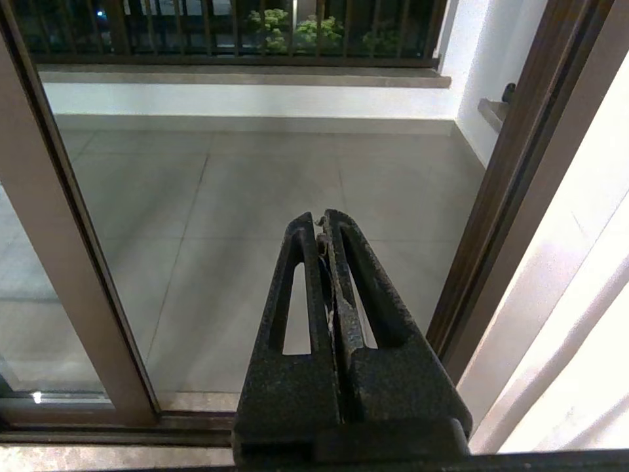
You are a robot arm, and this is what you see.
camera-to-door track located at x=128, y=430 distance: 38.9 inches
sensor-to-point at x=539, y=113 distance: 22.0 inches
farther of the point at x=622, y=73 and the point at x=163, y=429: the point at x=163, y=429
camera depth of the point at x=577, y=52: 19.4 inches
